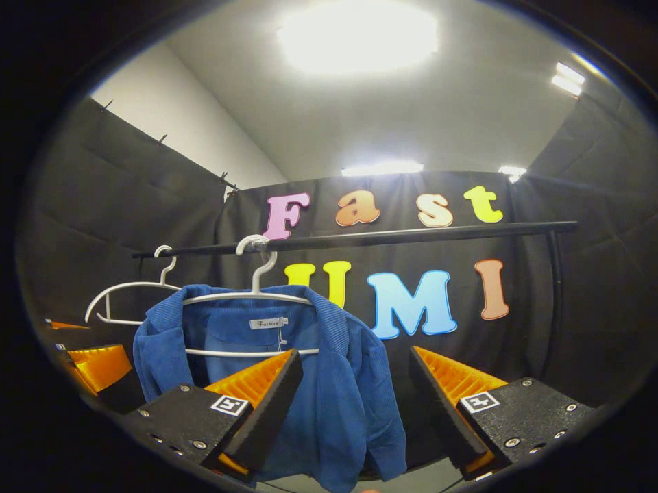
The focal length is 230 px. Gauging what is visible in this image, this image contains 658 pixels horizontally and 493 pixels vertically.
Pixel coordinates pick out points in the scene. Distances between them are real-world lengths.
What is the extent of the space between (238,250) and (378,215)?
2.853 ft

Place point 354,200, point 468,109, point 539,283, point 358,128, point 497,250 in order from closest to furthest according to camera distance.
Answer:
point 539,283
point 497,250
point 354,200
point 468,109
point 358,128

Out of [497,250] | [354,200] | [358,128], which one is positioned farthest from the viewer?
[358,128]

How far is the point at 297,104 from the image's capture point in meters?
1.76

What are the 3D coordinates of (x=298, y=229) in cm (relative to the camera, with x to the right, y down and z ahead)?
(-15.8, -9.8, 112.1)

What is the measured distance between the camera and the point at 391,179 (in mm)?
1166

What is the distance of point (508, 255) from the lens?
2.609 ft

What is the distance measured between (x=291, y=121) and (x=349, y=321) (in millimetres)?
2406

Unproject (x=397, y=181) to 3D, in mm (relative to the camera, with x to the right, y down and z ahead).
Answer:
(377, -419, 1150)

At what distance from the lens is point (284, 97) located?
5.433 ft

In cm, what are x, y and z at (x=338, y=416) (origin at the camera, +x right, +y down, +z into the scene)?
(0.3, 28.4, 23.1)

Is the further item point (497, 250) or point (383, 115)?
point (383, 115)

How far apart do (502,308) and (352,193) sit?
3.280 ft

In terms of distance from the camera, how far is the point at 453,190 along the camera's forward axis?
1.05 m

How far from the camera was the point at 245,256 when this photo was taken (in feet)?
3.65

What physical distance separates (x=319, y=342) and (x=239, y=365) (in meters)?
0.13

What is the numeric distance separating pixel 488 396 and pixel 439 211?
1108 millimetres

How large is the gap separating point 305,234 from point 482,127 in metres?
2.32

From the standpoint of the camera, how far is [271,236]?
3.741 feet

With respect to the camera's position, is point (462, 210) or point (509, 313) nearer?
point (509, 313)

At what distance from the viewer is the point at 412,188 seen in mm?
1109

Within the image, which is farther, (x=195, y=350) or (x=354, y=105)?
(x=354, y=105)

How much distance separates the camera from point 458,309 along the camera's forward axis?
2.473ft
